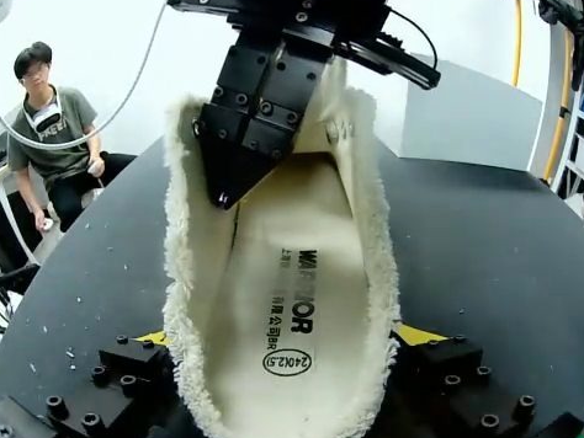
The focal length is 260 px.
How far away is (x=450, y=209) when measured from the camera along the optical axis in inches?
8.38

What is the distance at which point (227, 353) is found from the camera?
84mm

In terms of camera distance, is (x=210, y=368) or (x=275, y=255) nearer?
(x=210, y=368)

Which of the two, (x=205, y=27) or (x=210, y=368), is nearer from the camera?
(x=210, y=368)

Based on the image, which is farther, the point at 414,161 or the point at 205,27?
the point at 205,27

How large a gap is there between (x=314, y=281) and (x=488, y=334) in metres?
0.11

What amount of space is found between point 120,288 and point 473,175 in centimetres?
39.9

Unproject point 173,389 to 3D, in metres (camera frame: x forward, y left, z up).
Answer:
(0.065, 0.039, -0.055)

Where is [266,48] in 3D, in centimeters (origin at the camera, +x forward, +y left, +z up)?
(9.7, 1.1, 7.6)

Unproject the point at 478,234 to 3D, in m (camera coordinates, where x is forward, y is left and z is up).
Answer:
(0.181, -0.160, -0.011)

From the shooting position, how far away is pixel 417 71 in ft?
0.30

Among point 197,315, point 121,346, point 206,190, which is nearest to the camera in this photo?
point 121,346

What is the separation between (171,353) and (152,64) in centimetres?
162.9

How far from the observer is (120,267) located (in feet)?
0.51

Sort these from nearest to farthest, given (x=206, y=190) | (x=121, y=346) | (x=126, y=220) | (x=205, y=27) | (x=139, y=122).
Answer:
(x=121, y=346)
(x=206, y=190)
(x=126, y=220)
(x=205, y=27)
(x=139, y=122)

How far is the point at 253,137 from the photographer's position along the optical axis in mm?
112

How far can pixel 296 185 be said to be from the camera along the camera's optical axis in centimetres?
18.7

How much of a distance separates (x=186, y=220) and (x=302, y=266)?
0.06 meters

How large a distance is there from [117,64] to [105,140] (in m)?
0.52

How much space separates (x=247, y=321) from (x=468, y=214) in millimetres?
221

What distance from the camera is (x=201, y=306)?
9.1cm

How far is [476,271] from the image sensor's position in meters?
0.15

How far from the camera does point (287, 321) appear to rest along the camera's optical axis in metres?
0.10
